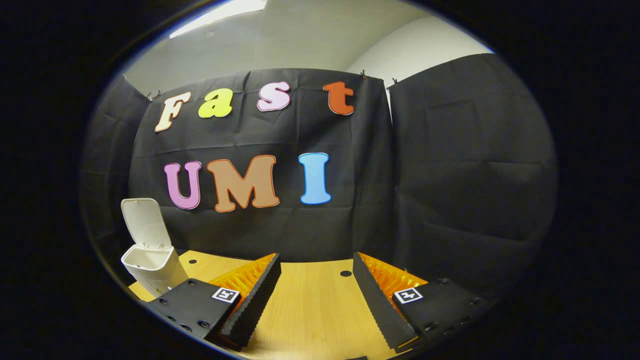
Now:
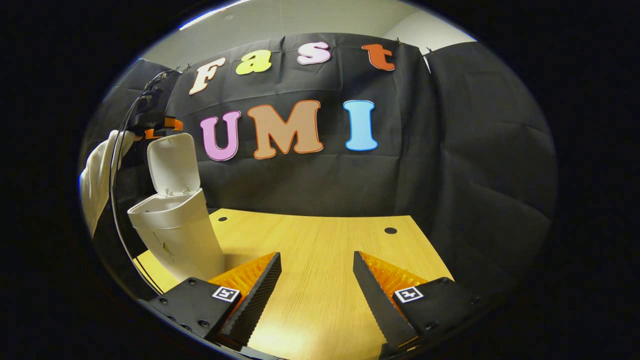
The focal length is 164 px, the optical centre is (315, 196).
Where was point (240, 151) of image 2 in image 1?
[202, 202]
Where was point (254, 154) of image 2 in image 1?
[215, 207]
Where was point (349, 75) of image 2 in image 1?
[305, 125]
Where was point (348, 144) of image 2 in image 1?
[303, 198]
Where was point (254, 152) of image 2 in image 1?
[215, 206]
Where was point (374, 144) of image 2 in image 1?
[327, 197]
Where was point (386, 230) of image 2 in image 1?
[341, 273]
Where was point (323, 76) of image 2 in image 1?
[280, 126]
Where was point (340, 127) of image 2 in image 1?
[295, 182]
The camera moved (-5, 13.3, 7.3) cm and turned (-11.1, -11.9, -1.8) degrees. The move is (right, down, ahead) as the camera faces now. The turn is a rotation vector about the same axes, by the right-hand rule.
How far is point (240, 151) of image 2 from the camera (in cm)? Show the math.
In image 1: (202, 202)
Lens distortion: too large to triangulate
Depth by eye ≈ 76.3 cm
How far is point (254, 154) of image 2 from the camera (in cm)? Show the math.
In image 1: (215, 207)
Lens distortion: too large to triangulate
Depth by eye ≈ 76.6 cm
